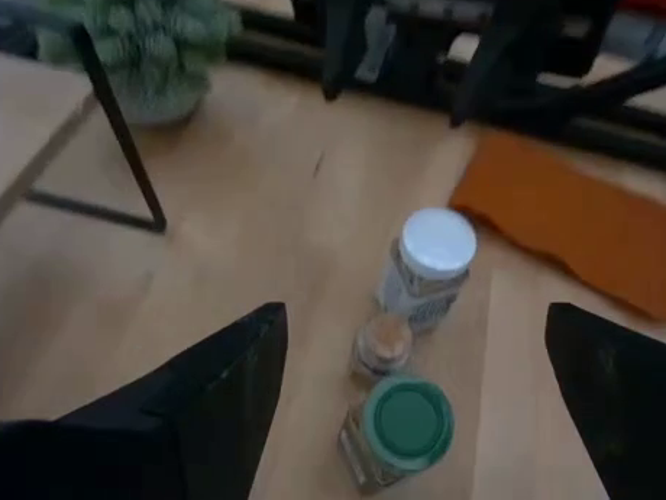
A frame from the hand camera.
sideways + vertical offset from gripper axis to the green jar at pixel 397,428
a. left 0.1 cm, then up 9.8 cm
b. left 0.1 cm, then down 9.8 cm
-> b. left 0.1 cm, then down 9.8 cm
How much more forward travel do the fingers need to be level with the green jar at pixel 397,428?
a. 12.7 cm
b. 20.9 cm
c. 7.7 cm
-> c. 7.7 cm
